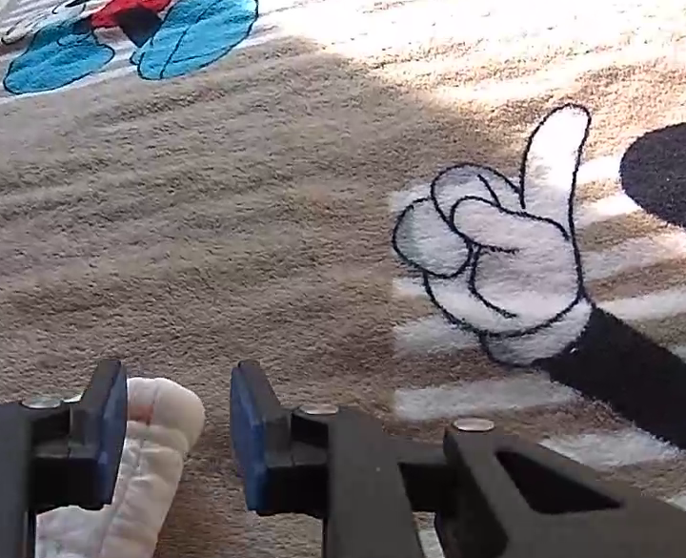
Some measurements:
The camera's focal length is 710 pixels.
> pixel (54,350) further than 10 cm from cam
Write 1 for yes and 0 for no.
1
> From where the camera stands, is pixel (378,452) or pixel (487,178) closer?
Pixel (378,452)
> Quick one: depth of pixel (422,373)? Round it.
Roughly 22 cm
